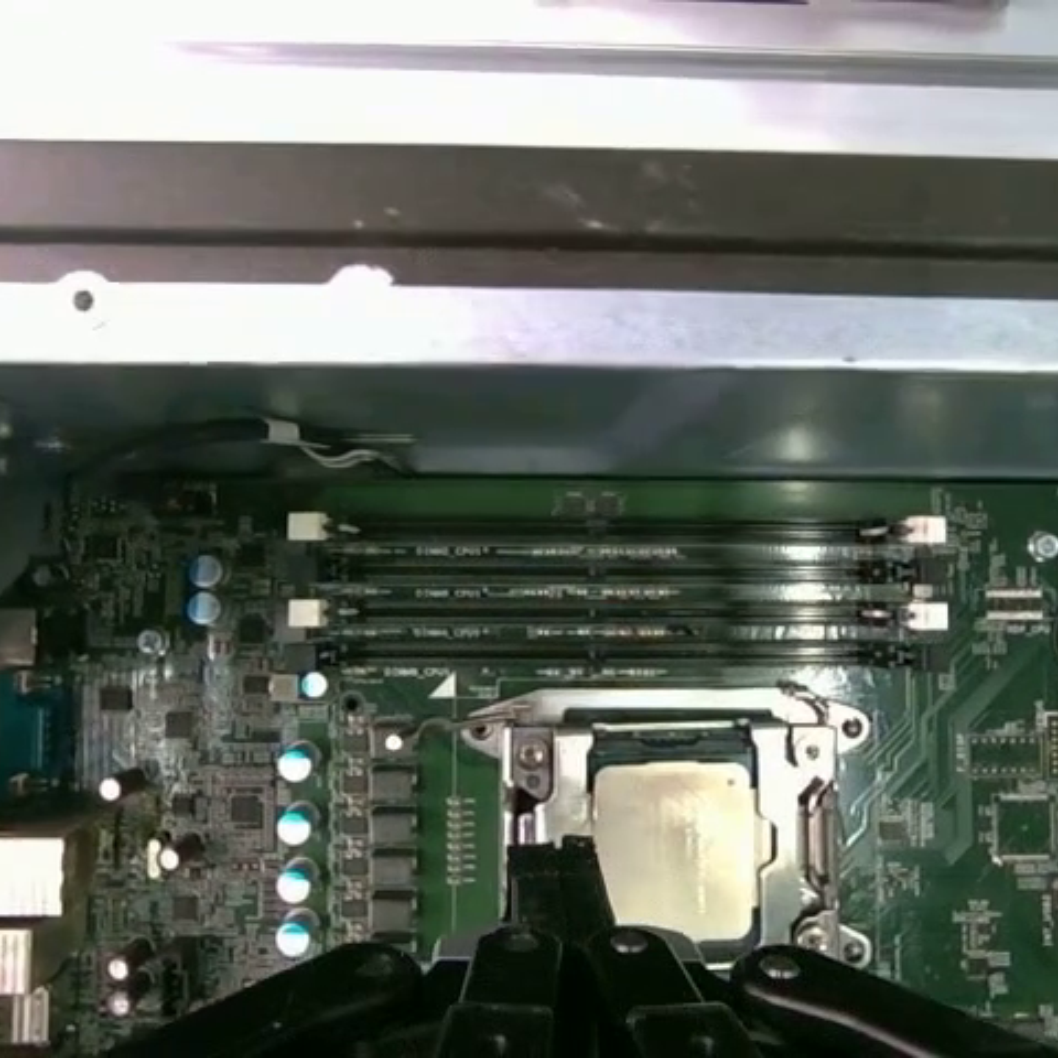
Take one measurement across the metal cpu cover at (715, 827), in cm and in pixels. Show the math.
Physical size: about 8.2 cm
Edge pixels: (505, 827), (836, 827)
Size in pixels = 836 - 505 = 331 px
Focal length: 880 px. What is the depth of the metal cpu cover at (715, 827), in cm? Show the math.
Depth = focal length * physical size / size in pixels = 880 * 8.2 / 331 = 21.8 cm
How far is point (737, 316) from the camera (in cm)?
7.3
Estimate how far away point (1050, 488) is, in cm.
22.6
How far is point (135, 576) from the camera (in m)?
0.218
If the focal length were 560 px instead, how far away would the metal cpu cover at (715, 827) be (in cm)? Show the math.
Depth = focal length * physical size / size in pixels = 560 * 8.2 / 331 = 13.9 cm
